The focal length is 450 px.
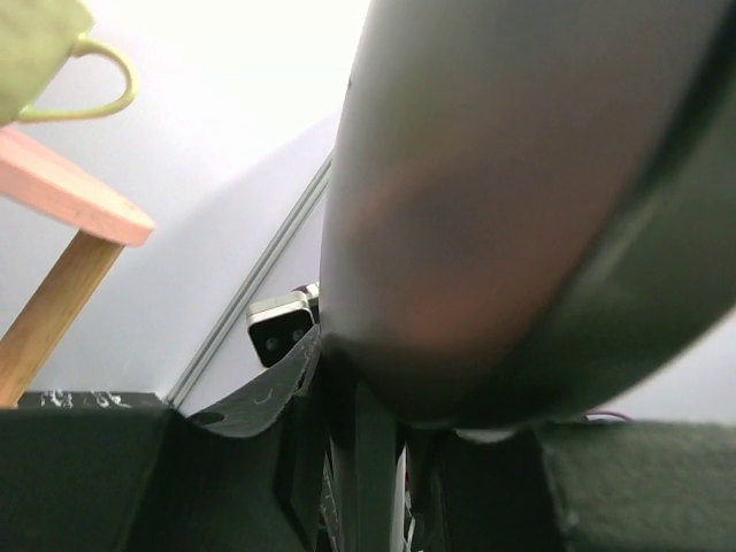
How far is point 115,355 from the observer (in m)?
0.812

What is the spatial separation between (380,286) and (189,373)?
1.038 metres

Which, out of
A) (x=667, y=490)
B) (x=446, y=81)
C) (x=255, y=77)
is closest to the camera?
(x=667, y=490)

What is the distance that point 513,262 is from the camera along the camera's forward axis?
5.3cm

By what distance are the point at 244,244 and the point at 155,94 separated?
386 millimetres

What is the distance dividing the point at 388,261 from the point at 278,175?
34.67 inches

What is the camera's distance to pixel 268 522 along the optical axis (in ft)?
0.197

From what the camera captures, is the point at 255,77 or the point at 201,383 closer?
the point at 255,77

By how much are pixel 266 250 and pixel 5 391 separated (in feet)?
2.412

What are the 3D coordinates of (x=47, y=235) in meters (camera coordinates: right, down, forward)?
(-0.431, -0.060, 0.594)

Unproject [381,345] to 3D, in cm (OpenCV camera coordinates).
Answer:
(0.2, 1.1, 7.8)

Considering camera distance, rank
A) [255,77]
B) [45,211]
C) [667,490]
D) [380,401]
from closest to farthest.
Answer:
[667,490]
[380,401]
[45,211]
[255,77]

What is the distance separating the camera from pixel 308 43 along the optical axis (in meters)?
0.769

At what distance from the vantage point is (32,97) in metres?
0.259

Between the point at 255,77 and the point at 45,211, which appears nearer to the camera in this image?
the point at 45,211

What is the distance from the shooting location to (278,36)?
713 millimetres

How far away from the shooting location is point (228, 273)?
0.956 meters

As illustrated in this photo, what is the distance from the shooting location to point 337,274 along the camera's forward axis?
96mm

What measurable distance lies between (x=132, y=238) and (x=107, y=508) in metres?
0.273

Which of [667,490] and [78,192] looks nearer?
[667,490]

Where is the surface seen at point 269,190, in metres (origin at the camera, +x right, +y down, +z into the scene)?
(-0.204, -0.183, 0.913)

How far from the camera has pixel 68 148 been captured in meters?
0.557

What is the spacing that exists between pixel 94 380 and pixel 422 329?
90.6cm
